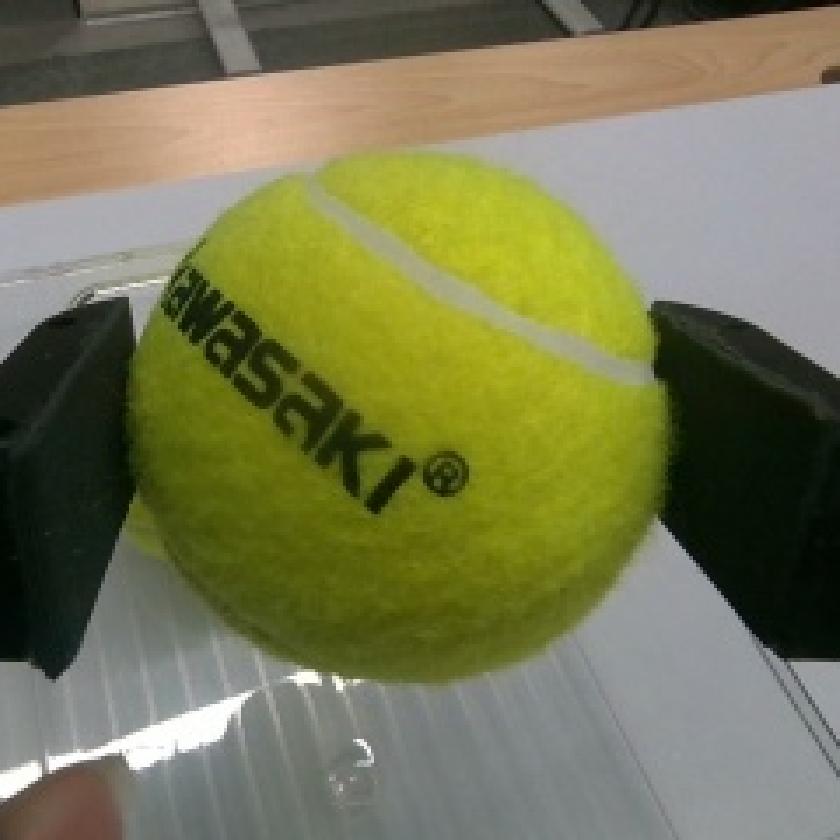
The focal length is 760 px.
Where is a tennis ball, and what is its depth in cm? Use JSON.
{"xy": [397, 411], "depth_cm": 8.1}
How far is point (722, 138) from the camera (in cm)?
38.1
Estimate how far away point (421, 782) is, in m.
0.200
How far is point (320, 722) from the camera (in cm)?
20.6
